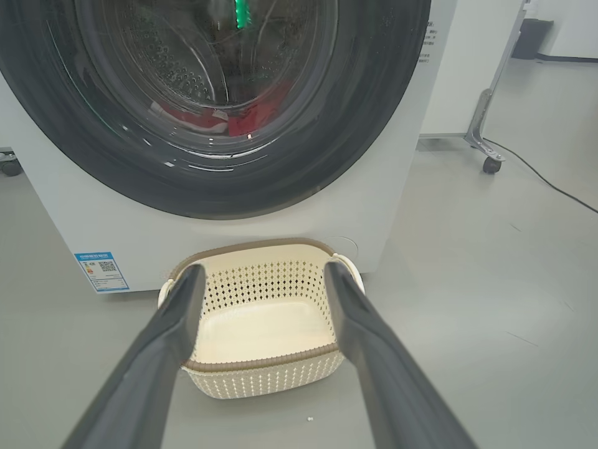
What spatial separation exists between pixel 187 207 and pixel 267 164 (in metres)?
0.127

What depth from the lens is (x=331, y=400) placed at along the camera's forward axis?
43.5cm

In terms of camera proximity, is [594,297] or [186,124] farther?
[594,297]

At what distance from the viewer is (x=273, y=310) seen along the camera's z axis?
0.545 metres

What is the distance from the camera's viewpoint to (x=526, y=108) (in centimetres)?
157.8

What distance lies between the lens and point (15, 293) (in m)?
0.512

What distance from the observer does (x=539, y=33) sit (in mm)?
2395

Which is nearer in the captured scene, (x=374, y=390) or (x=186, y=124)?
(x=374, y=390)

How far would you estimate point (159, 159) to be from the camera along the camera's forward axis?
0.380m

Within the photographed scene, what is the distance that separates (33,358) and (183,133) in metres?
0.432

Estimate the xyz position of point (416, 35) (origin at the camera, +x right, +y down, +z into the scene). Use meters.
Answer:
(0.122, -0.198, 0.341)

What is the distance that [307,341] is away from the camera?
0.503m

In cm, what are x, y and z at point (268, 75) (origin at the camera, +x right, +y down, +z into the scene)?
(-4.1, -20.1, 42.0)

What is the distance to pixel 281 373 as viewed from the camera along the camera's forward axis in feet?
1.202

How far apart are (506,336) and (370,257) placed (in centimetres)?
26.1

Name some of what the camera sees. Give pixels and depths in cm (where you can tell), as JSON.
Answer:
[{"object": "washer", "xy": [141, 244], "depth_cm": 47.3}, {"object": "blue label", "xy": [102, 272], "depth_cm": 49.7}, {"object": "steel drum", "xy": [159, 62], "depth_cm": 39.3}, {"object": "door", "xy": [365, 125], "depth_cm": 39.1}, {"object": "clothes", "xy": [260, 115], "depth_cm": 42.4}, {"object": "dark cable", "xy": [577, 199]}]

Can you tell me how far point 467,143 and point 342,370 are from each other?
3.458 feet

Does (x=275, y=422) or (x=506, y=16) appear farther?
(x=506, y=16)
